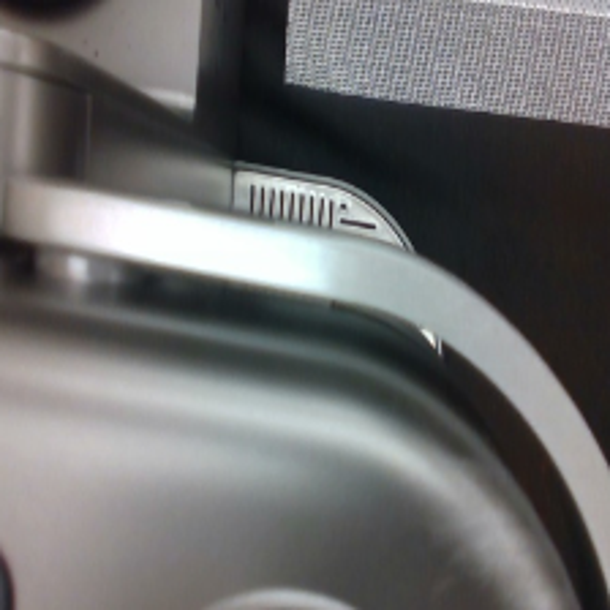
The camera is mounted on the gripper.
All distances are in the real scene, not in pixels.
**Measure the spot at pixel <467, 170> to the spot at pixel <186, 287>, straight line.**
About 304 mm.

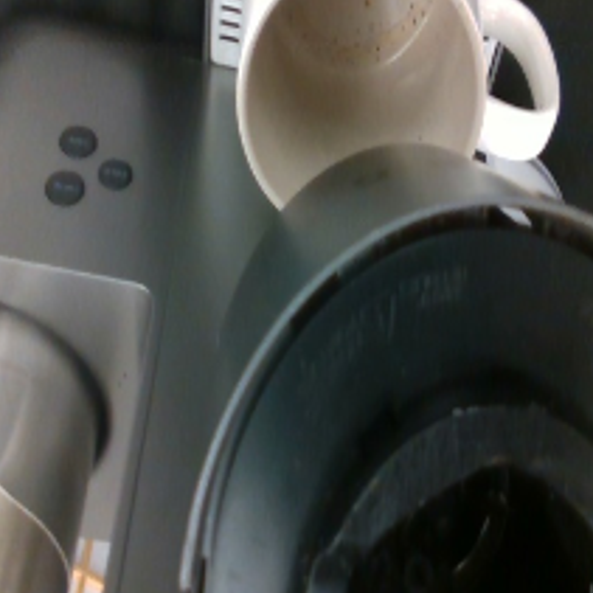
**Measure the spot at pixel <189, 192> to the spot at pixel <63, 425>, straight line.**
About 87 mm.

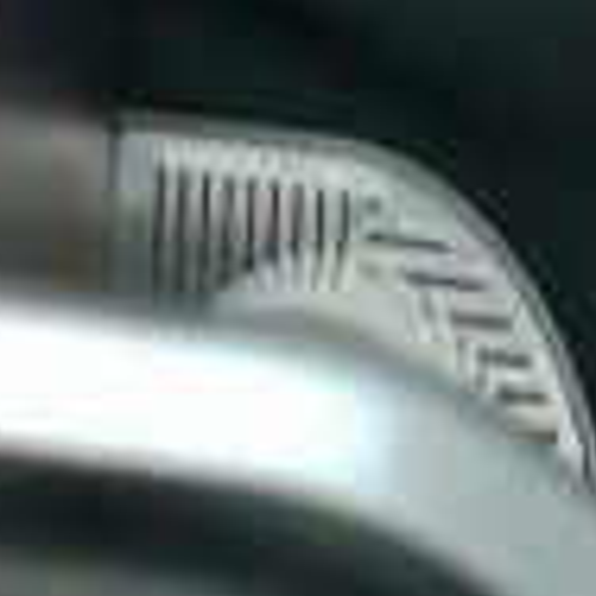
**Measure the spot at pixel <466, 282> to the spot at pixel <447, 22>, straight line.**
About 50 mm.

